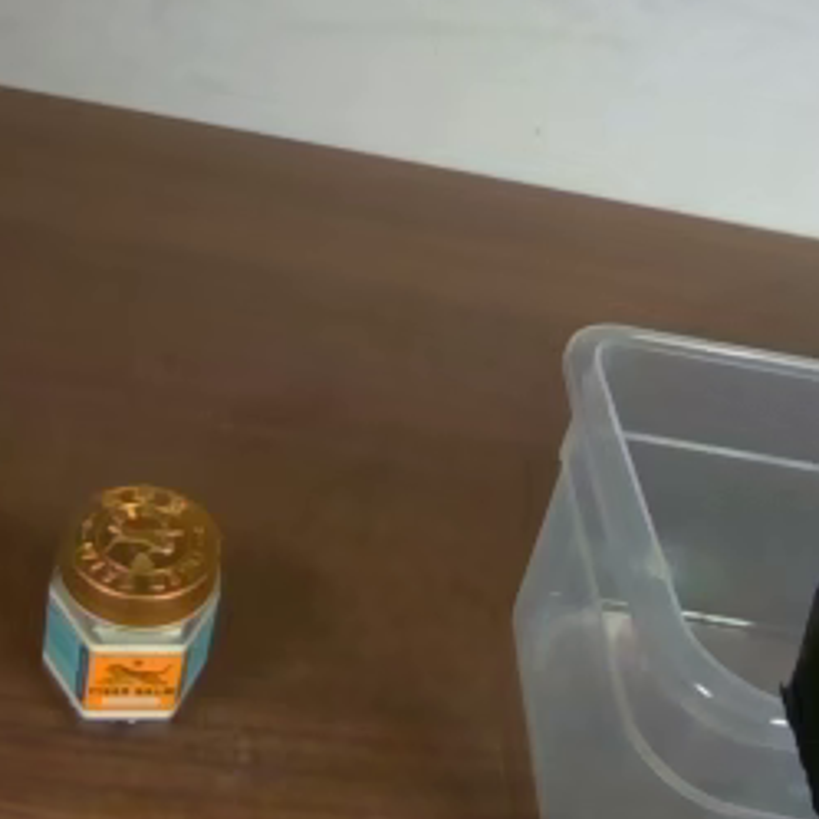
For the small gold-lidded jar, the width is 41 mm.
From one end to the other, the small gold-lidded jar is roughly 58 mm.
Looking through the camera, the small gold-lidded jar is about 255 mm away.
